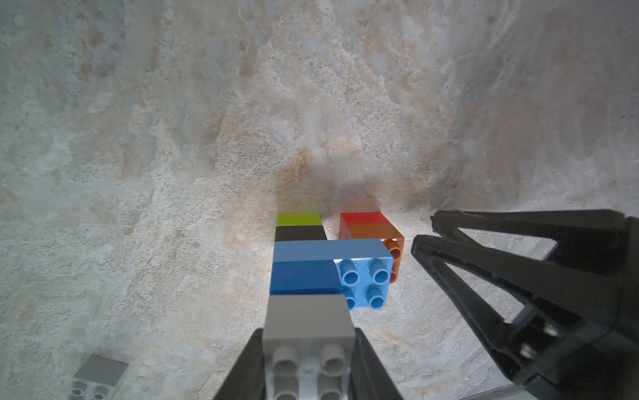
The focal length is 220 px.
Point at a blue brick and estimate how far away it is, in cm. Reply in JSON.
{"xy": [296, 277], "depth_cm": 9.9}
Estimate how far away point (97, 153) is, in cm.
13.4
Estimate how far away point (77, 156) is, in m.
0.134
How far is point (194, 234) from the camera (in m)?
0.160
